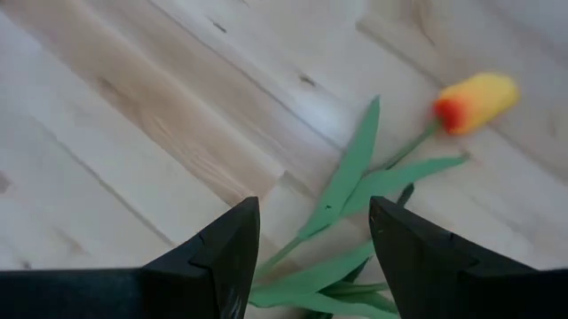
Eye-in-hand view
Is the orange-yellow tulip-like bud more than 0.01 meters wide, edge to edge?
A: No B: Yes
=> B
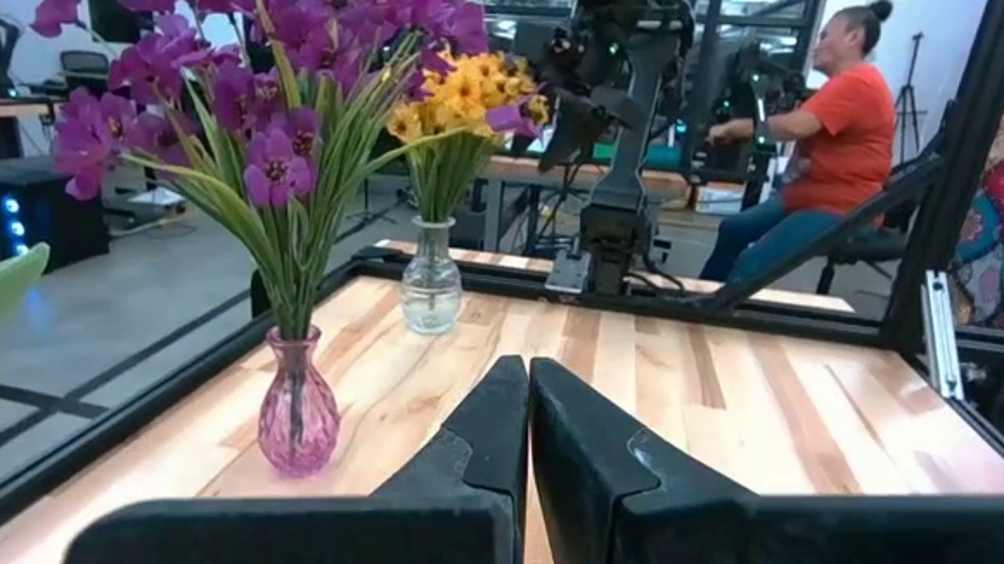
Is the purple blossom at (279, 170) more than 0.056 meters wide, edge to edge?
A: No B: Yes
=> A
